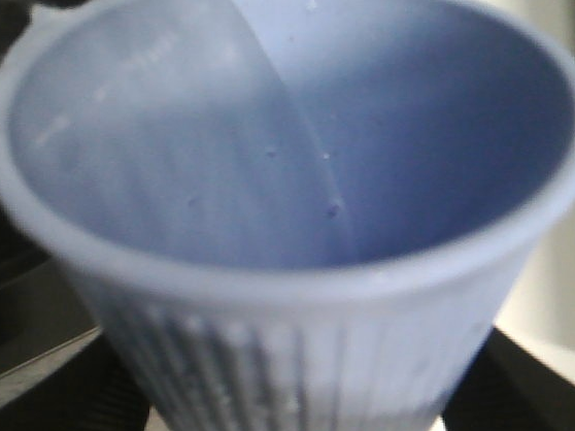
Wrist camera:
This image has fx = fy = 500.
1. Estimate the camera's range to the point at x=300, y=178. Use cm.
I'd estimate 12.1cm.
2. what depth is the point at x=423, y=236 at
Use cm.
Somewhere near 10.8cm.
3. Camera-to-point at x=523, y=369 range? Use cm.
7.5cm.
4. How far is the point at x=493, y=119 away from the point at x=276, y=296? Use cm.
~5.5cm
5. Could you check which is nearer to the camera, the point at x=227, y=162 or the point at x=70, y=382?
That's the point at x=70, y=382.
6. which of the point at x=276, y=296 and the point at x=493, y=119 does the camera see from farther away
The point at x=493, y=119 is more distant.
